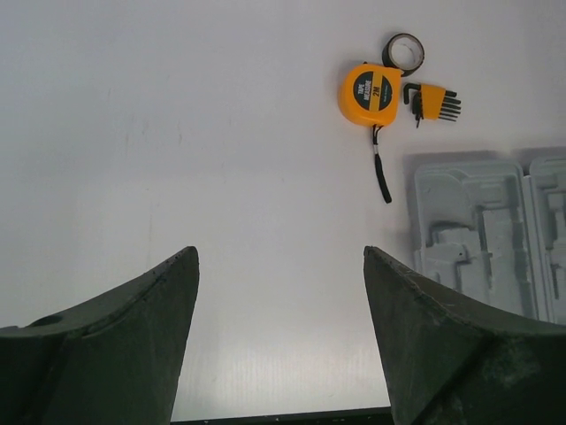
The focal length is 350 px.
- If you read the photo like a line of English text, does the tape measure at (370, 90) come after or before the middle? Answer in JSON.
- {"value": "after"}
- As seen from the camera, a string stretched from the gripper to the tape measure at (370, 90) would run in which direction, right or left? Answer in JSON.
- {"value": "right"}
